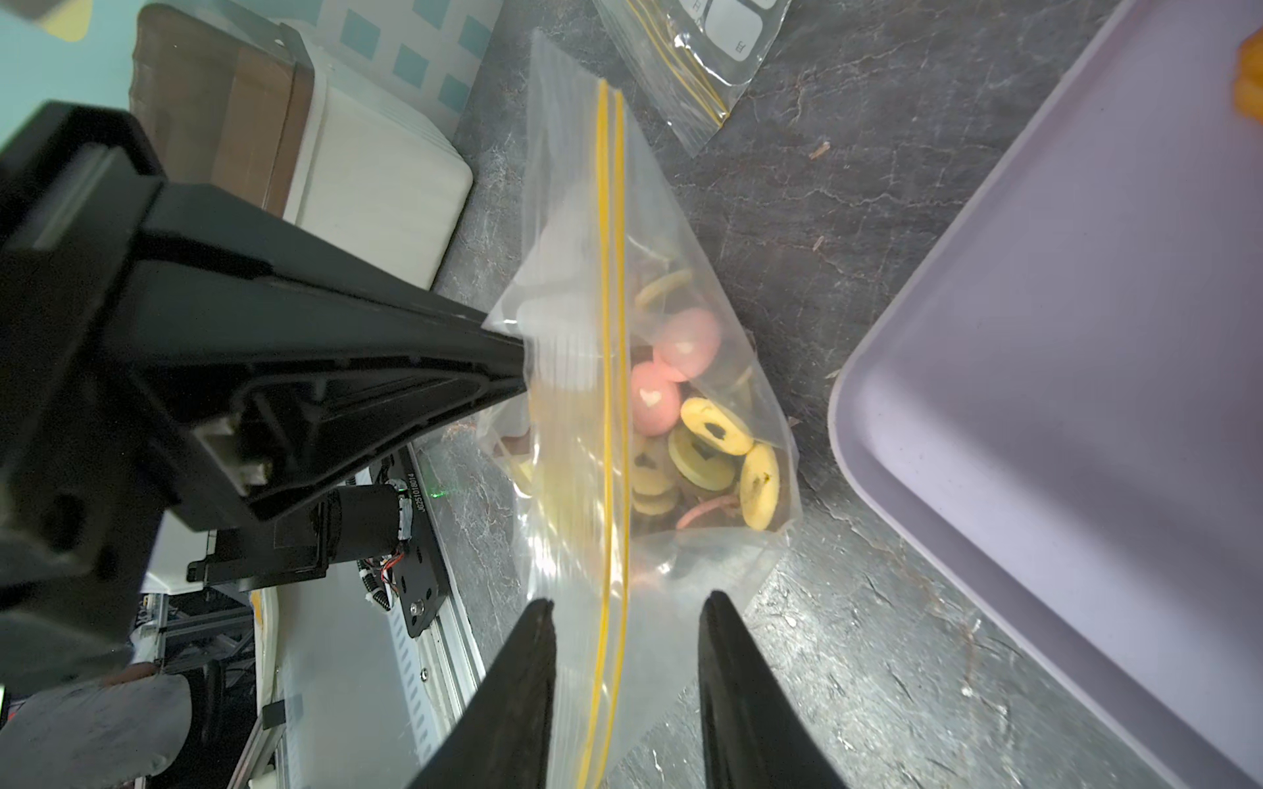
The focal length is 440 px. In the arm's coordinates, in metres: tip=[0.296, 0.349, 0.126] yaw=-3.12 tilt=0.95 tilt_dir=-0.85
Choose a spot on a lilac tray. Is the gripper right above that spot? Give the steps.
Lilac tray: at (1046, 409)
Where the gripper would land: (813, 564)
Error right in the image ≈ 0.076 m
Error up in the image ≈ 0.051 m
Image right, in the arm's axes = (cos(yaw), sin(yaw)) = (cos(-3.12), sin(-3.12)) = (-1.000, -0.022)
Image up, in the arm's axes = (-sin(yaw), cos(yaw)) = (0.022, -1.000)
Move = error right * image right + error up * image up = 0.076 * (-1.000, -0.022) + 0.051 * (0.022, -1.000) = (-0.075, -0.053) m
Target = tip + move = (0.296, 0.349) + (-0.075, -0.053) = (0.221, 0.296) m
Length of the move = sqrt((-0.075)^2 + (-0.053)^2) = 0.092 m
Lined up (within 0.02 m)? 0.092 >= 0.02, so no
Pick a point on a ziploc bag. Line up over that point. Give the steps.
Ziploc bag: at (691, 45)
Where the gripper would land: (813, 564)
Error right in the image ≈ -0.034 m
Error up in the image ≈ 0.239 m
Image right, in the arm's axes = (cos(yaw), sin(yaw)) = (cos(-3.12), sin(-3.12)) = (-1.000, -0.022)
Image up, in the arm's axes = (-sin(yaw), cos(yaw)) = (0.022, -1.000)
Move = error right * image right + error up * image up = -0.034 * (-1.000, -0.022) + 0.239 * (0.022, -1.000) = (0.039, -0.238) m
Target = tip + move = (0.296, 0.349) + (0.039, -0.238) = (0.335, 0.111) m
Length of the move = sqrt(0.039^2 + (-0.238)^2) = 0.241 m
Lined up before the move (within 0.02 m)? 0.241 >= 0.02, so no
